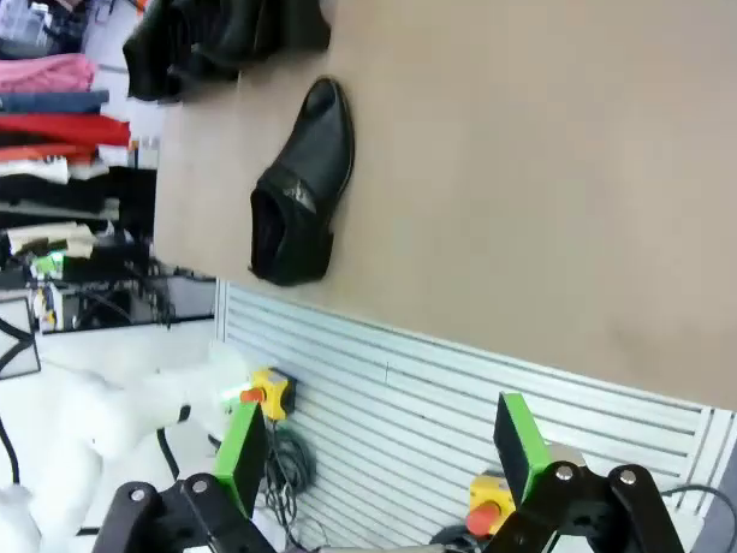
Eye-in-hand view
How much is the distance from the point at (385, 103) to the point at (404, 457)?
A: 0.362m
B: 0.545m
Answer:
B: 0.545m
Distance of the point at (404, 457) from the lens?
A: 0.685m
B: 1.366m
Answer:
A: 0.685m
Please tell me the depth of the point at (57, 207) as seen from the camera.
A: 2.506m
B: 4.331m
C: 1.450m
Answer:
C: 1.450m
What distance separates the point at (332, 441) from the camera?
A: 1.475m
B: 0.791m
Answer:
B: 0.791m
